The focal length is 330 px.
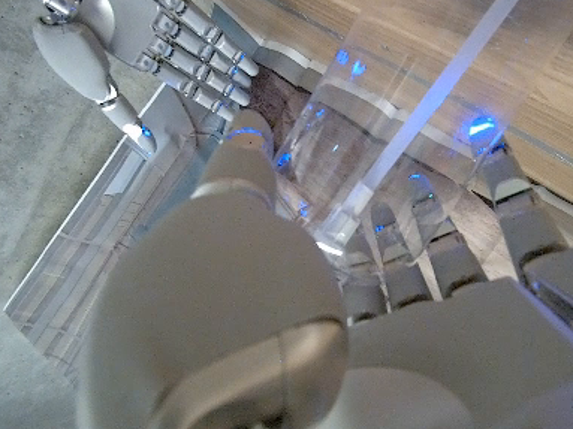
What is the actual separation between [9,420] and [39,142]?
88.8cm

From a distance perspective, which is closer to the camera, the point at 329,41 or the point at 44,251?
the point at 329,41

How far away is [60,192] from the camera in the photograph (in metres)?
0.931

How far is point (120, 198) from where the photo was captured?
888mm

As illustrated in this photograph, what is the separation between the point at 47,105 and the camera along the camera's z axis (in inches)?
32.23

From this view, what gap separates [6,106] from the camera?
2.563ft

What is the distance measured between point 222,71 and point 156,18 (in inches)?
2.97

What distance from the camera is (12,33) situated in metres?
0.725

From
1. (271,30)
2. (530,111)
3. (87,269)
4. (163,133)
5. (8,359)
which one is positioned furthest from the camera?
(8,359)

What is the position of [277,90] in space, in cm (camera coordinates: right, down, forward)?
(-1.1, -23.1, 69.4)

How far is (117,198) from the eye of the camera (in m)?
0.884

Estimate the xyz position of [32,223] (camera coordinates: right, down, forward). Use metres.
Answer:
(-0.584, 0.022, 0.935)

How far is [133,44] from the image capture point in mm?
358

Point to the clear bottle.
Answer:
(391, 100)

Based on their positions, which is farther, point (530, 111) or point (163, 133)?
point (163, 133)

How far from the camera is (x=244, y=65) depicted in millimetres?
413

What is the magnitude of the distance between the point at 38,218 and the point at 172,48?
29.50 inches

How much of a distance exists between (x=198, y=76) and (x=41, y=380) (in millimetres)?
1220
